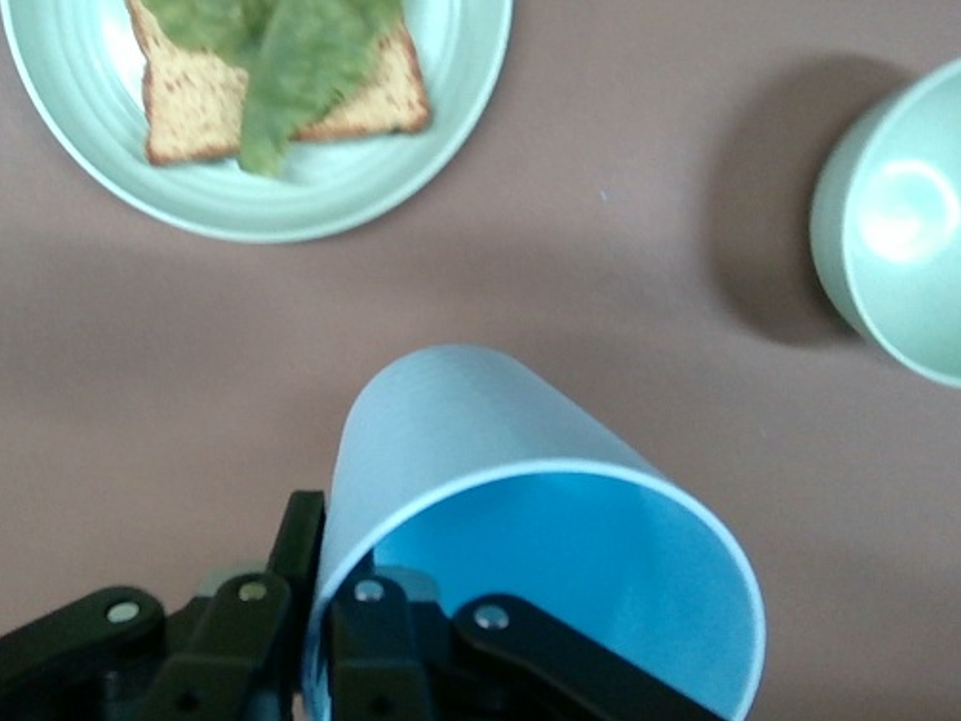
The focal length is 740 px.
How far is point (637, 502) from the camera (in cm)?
17.5
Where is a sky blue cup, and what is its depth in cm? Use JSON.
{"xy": [633, 571], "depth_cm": 17.1}
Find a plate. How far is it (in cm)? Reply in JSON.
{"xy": [75, 50], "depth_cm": 30.0}
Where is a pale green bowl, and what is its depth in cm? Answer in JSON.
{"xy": [897, 193], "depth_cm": 33.3}
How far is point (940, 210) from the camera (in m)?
0.335
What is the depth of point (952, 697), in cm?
38.4
